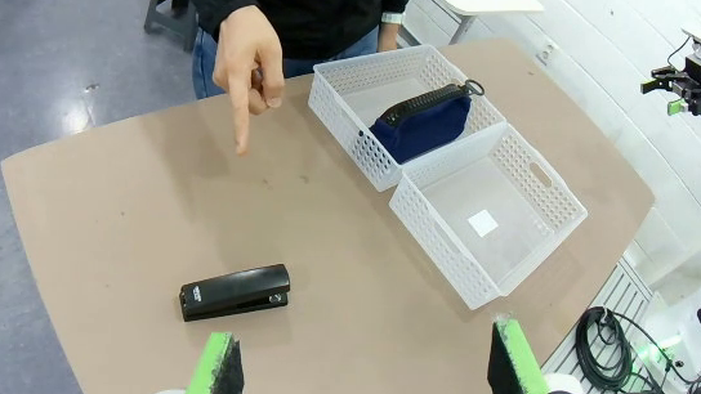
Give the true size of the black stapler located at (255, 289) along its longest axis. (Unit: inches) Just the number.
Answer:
4.5
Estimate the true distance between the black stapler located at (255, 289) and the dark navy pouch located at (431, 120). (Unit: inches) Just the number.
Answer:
15.8
